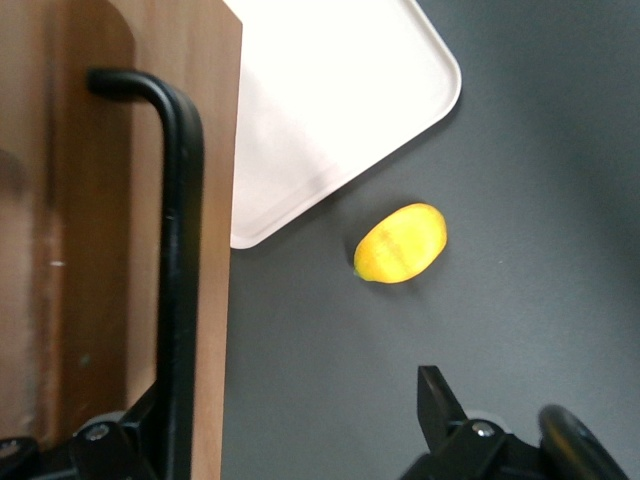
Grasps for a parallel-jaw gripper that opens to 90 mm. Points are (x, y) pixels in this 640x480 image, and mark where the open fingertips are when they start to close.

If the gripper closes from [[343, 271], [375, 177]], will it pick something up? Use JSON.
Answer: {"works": false, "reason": "slips"}

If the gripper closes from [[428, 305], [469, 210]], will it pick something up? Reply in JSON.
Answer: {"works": false, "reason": "slips"}

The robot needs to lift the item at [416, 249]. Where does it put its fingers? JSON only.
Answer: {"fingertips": [[371, 213], [427, 276]]}

